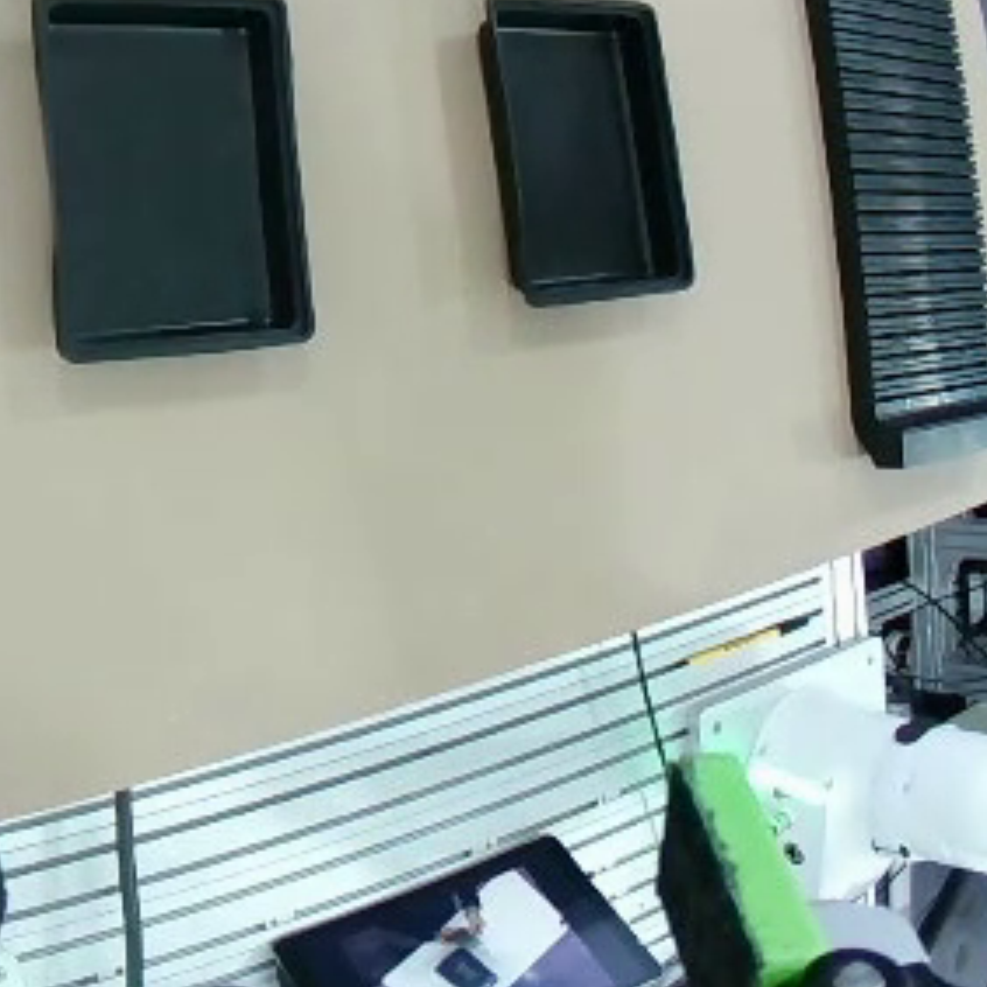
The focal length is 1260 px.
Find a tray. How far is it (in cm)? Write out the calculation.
Pixel: (169, 131)
Endpoints: (49, 175), (297, 154)
Apparent span = sqrt((297 - 49)^2 + (175 - 154)^2) = 249 px
Actual span ≈ 13.3 cm
Distance = focal length * actual span / apparent span = 1260 * 13.3 / 249 = 67.3 cm
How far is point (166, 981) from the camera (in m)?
0.788
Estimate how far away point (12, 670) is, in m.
0.610
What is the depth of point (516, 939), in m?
0.844
